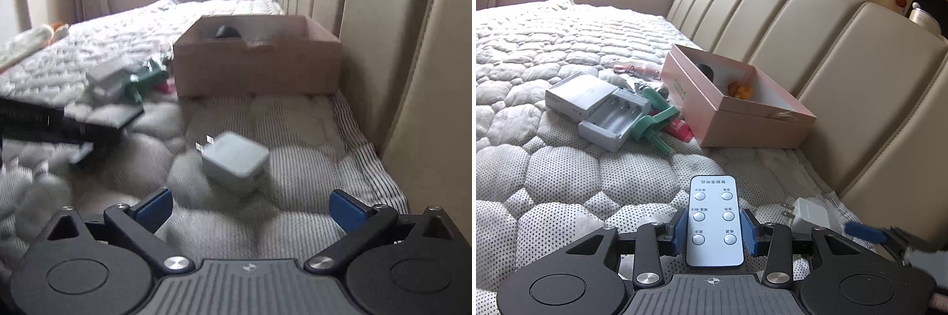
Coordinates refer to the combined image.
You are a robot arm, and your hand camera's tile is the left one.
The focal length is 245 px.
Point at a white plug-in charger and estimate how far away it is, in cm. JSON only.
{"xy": [234, 162], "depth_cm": 16.2}
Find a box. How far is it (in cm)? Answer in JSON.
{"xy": [256, 69], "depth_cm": 27.0}
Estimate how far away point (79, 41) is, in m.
0.66
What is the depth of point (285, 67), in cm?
26.9
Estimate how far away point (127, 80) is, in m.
0.28
